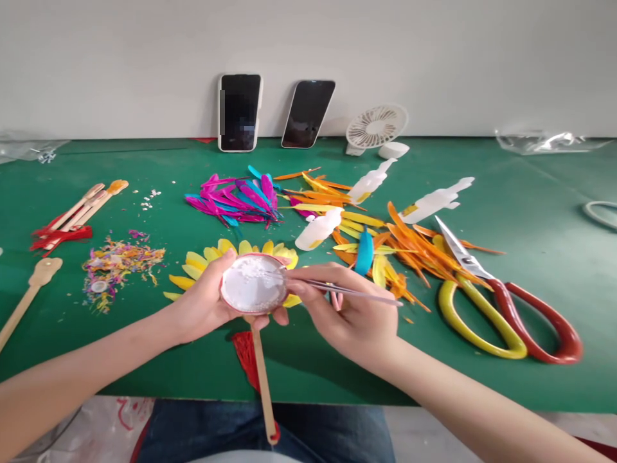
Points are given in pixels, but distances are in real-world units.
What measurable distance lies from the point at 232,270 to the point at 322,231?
129mm

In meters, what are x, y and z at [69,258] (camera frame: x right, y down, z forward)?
(-0.315, 0.051, 0.186)

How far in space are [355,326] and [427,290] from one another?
0.198 metres

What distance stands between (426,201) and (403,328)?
8.94 inches

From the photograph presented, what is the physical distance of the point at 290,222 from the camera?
1.144 ft

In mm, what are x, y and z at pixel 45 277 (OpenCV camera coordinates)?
(-323, 80, 159)

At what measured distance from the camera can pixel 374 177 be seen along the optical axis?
14.42 inches

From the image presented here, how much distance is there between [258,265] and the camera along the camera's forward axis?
199 millimetres

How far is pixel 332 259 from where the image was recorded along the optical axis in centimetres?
32.4

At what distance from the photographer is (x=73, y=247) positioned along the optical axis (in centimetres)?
19.7

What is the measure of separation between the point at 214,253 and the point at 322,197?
0.229 metres

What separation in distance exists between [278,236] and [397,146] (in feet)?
1.315

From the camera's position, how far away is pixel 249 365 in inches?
7.60

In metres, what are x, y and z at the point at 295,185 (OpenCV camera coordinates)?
(-0.023, -0.112, 0.414)

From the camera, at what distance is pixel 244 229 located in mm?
310

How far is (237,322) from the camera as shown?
0.219 m

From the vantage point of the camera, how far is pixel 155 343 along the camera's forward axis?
135 millimetres

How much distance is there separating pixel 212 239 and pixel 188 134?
39.8 cm
